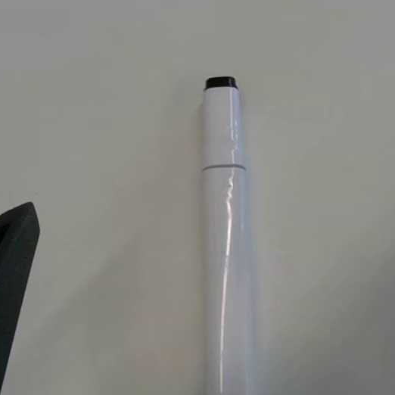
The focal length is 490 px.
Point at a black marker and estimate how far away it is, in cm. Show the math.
Location: (227, 277)
Opposite edges: (205, 286), (255, 285)
Apparent span = √((255 − 205)² + (286 − 285)²) = 50 px
True span ≈ 1.7 cm
Depth = focal length × true span / apparent span = 490 × 1.7 / 50 = 16.7 cm
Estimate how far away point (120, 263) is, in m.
0.176
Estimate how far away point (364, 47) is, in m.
0.193
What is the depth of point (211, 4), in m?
0.203
